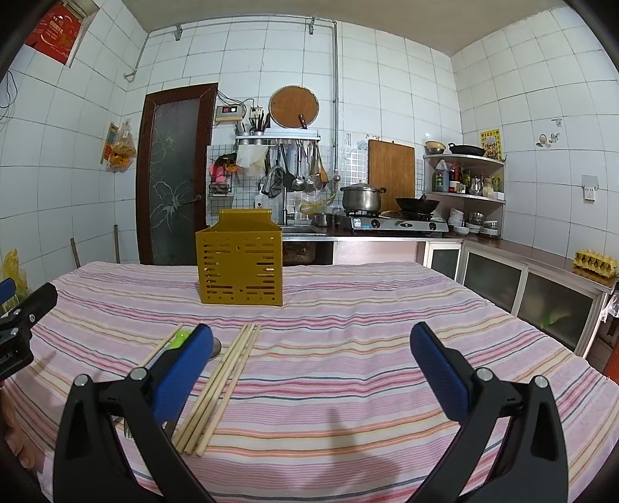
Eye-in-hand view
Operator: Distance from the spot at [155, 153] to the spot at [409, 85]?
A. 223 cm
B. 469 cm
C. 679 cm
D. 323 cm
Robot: A.
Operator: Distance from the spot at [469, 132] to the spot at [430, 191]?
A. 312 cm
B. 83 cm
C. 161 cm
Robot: B.
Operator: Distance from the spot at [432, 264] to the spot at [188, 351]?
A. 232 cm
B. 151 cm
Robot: B.
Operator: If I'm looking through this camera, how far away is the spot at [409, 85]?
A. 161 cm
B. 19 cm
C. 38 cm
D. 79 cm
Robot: A.
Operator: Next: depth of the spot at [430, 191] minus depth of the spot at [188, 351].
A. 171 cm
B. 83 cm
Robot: A.
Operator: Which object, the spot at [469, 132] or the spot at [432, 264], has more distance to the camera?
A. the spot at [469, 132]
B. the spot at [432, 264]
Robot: A.
